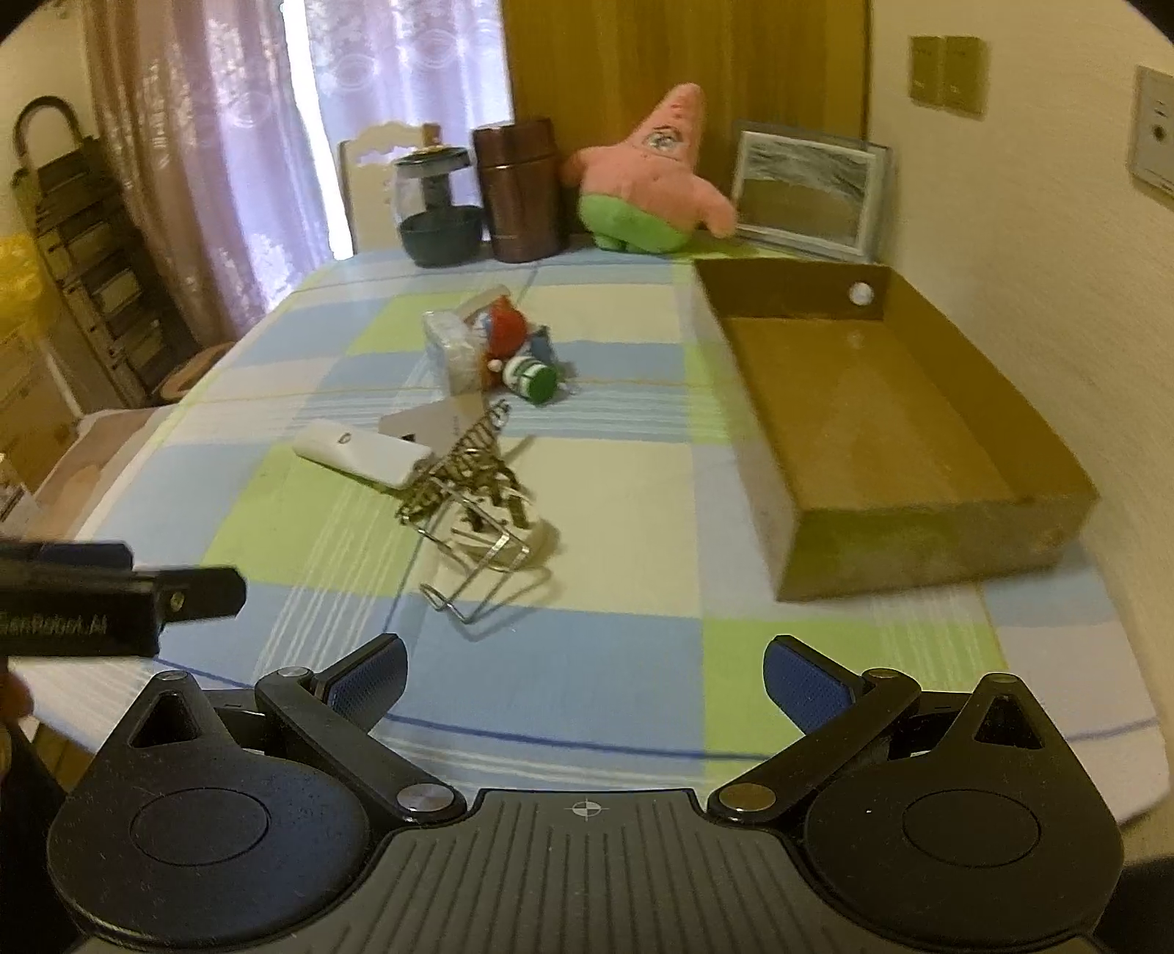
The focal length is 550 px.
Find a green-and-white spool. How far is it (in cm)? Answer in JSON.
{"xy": [532, 379], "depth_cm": 40.9}
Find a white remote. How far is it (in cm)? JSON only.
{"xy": [381, 459], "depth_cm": 36.4}
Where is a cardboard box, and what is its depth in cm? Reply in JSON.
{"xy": [894, 461], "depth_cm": 34.4}
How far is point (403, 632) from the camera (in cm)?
28.2
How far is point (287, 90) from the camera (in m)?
1.131
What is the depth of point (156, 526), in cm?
35.6
